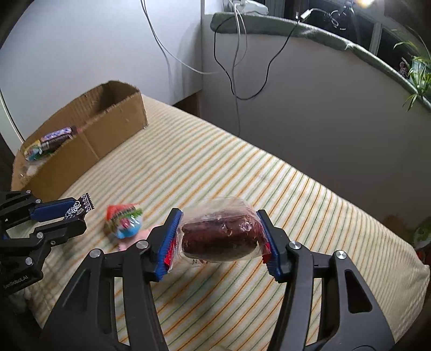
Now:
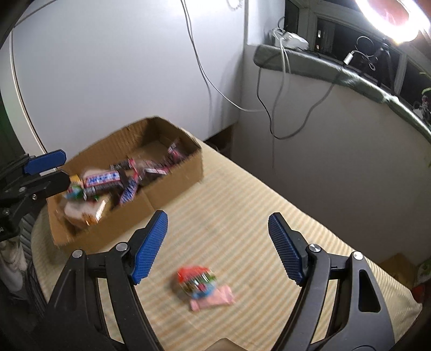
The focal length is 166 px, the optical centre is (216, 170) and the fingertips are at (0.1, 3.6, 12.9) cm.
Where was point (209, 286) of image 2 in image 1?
[135, 223]
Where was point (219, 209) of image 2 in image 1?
[158, 147]
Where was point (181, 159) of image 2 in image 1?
[119, 101]
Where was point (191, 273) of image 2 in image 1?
[118, 208]
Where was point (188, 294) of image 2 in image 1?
[115, 234]
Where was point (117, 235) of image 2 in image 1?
[67, 184]
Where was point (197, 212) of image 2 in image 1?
[136, 153]
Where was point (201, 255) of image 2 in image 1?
[135, 192]
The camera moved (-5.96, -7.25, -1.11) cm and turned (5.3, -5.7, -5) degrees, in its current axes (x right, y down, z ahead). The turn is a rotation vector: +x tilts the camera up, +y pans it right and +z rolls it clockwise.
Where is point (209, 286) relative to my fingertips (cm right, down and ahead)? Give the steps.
In image 1: (135, 223)
Lens distortion: too large to triangulate
Depth by eye ≈ 15.1 cm
Right of the camera ≈ -0.8 cm
Down from the camera ≈ 12.7 cm
From the fingertips = (right, down, depth) - fingertips = (-0.8, 12.7, 15.1) - (0.1, 3.6, 12.9) = (-0.9, 9.1, 2.2) cm
Between the fingers? no
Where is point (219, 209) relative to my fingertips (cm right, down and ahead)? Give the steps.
In image 1: (158, 147)
Lens distortion: small
With the camera's turn undone = (158, 147) rotated by (-5.3, 5.7, 5) degrees = (178, 159)
Shift in y = 159 - 209 = -50 px
Pixels from centre = 159 - 170 = -11 px
Depth = (focal length × move down - pixels from centre × move ahead) / shift = (166 × (-7.25) - (-11) × (-1.11)) / (-50) = (-1203.5 - 12.21) / (-50) = -1215.71 / (-50) = 24.3 cm
Right of the camera = (x - centre x) × depth / focal length = (219 - 216) × 24.3 / 166 = 0.4 cm
Down from the camera = (y - centre y) × depth / focal length = (209 - 170) × 24.3 / 166 = 5.7 cm
From the fingertips = (right, down, depth) - fingertips = (0.4, 5.7, 24.3) - (0.1, 3.6, 12.9) = (0.3, 2.1, 11.4) cm
Between the fingers? no
